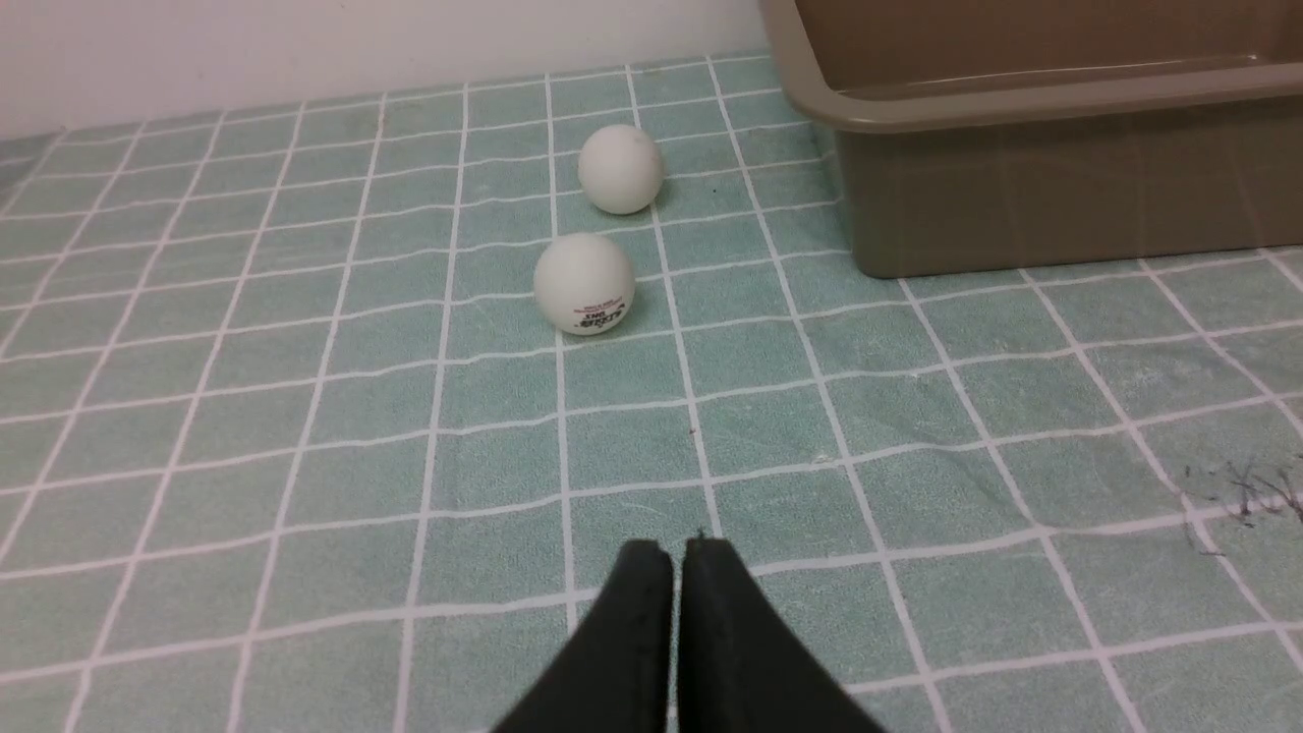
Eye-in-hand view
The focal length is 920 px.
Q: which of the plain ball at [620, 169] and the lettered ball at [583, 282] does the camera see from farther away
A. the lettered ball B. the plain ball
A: B.
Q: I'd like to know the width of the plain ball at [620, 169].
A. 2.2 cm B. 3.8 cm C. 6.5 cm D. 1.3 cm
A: B.
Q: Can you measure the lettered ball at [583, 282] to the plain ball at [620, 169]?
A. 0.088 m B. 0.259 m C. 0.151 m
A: A.
